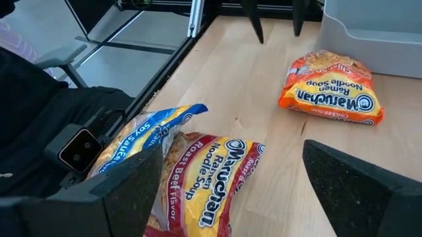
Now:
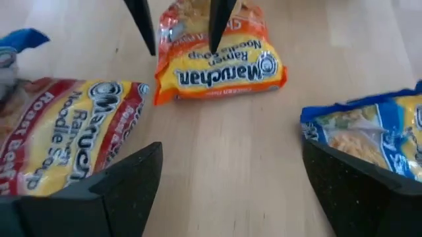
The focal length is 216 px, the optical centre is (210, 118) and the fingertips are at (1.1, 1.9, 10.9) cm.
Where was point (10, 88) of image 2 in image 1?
[175, 136]
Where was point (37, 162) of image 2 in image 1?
[190, 183]
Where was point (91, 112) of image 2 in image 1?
[225, 158]
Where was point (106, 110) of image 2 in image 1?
[236, 158]
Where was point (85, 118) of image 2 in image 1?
[221, 161]
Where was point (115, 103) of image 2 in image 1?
[241, 154]
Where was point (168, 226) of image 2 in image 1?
out of view
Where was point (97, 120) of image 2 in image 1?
[231, 164]
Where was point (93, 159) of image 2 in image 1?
[228, 189]
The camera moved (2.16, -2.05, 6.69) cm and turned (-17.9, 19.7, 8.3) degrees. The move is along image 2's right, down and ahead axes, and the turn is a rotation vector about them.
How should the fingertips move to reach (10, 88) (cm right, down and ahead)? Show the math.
Same point in image 1: (175, 136)
Lens distortion: small
Without the rotation = (175, 136) rotated by (17.9, -19.7, -8.3) degrees = (87, 77)
Shift in x = 87 − 10 = 77 px
Pixels from centre = 87 − 210 = -123 px
Depth = (focal length × move right − pixels from centre × move ahead) ÷ shift = (216 × 2.16 − (-123) × 6.69) ÷ 77 = (466.56 − (-822.87)) ÷ 77 = 1289.43 ÷ 77 = 16.7 cm
Right of the camera ≈ -15.7 cm
Down from the camera ≈ -2.3 cm
Offset = (right, down, depth) − fingertips = (-15.7, -2.3, 16.7) − (1.1, 1.9, 10.9) = (-16.8, -4.2, 5.8) cm
Would closing now pinch that exact spot? no
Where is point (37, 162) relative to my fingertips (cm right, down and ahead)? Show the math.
Same point in image 1: (190, 183)
Lens distortion: small
Without the rotation = (190, 183) rotated by (17.9, -19.7, -8.3) degrees = (117, 124)
Shift in x = 117 − 37 = 80 px
Pixels from centre = 117 − 210 = -93 px
Depth = (focal length × move right − pixels from centre × move ahead) ÷ shift = (216 × 2.16 − (-93) × 6.69) ÷ 80 = (466.56 − (-622.17)) ÷ 80 = 1088.73 ÷ 80 = 13.6 cm
Right of the camera ≈ -11.1 cm
Down from the camera ≈ 2.8 cm
Offset = (right, down, depth) − fingertips = (-11.1, 2.8, 13.6) − (1.1, 1.9, 10.9) = (-12.2, 0.9, 2.7) cm
Would closing now pinch that exact spot? no
